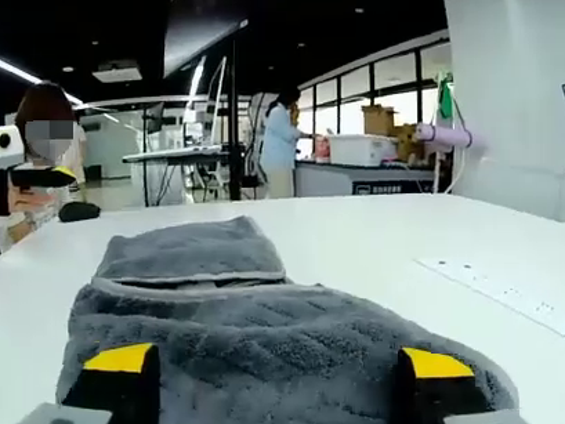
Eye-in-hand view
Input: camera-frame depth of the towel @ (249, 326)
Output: around 0.143 meters
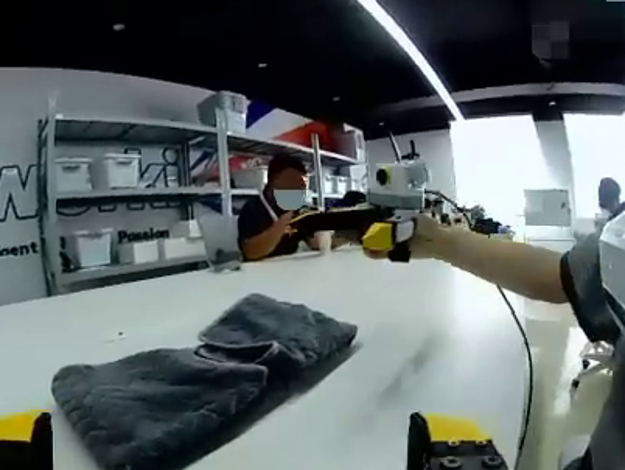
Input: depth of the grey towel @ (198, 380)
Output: around 0.269 meters
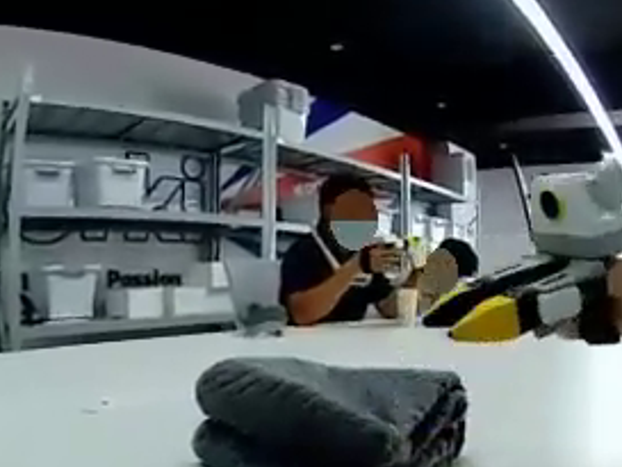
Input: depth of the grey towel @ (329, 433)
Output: around 0.283 meters
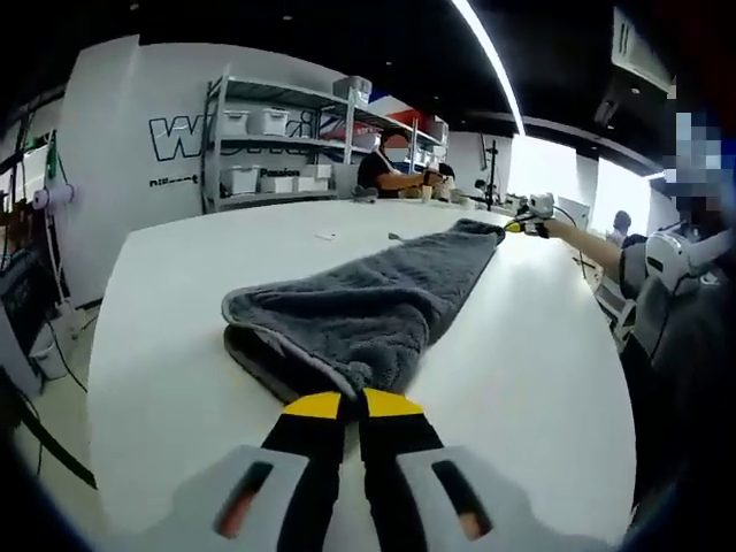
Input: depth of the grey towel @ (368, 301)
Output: around 0.218 meters
